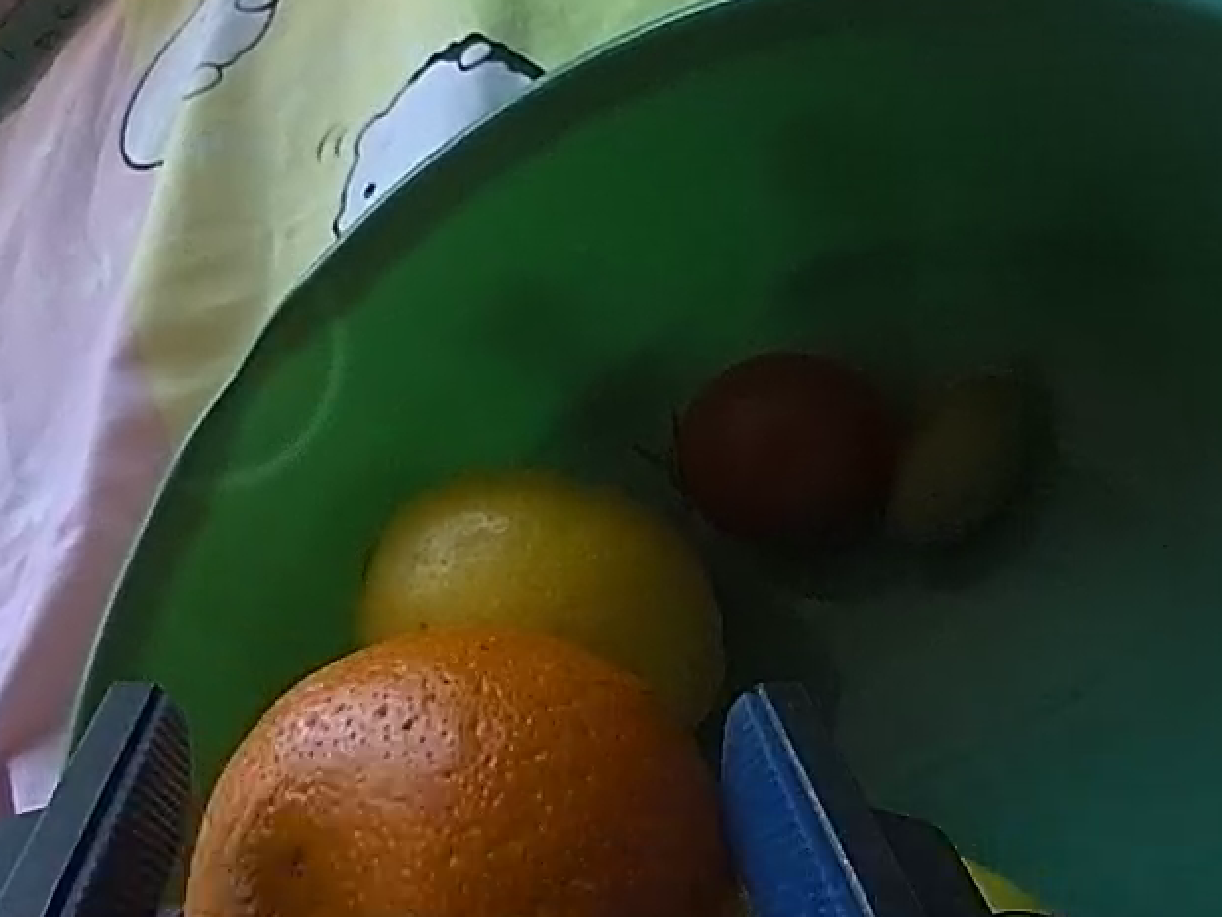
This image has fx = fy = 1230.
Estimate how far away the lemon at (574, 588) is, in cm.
17.9
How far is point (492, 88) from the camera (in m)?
0.277
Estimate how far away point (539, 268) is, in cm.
18.5
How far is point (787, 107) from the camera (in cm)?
15.9
